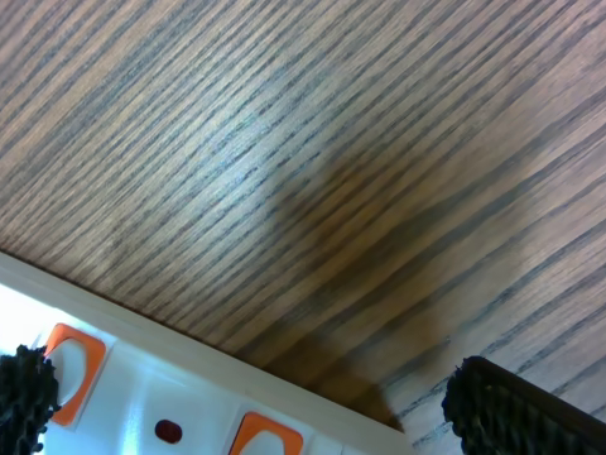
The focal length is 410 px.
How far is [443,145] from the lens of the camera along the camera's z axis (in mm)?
111

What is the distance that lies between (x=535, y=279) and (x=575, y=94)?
0.048 meters

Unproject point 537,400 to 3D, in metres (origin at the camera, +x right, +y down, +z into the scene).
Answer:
(0.041, 0.030, 0.076)

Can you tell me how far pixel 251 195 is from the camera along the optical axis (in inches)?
4.50

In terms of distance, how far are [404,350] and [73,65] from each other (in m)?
0.125

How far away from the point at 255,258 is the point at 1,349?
7.0cm

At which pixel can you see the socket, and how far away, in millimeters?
(177, 387), 98 millimeters

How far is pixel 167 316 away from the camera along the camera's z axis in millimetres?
119

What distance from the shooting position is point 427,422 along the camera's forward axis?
11.8cm

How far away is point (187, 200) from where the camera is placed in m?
0.115

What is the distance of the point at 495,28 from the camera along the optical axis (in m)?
0.108

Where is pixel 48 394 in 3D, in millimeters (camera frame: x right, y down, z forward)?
(-57, 38, 86)

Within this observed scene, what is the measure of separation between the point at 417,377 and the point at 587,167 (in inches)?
2.74

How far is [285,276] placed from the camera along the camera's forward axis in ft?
0.380

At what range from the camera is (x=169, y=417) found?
0.096 meters
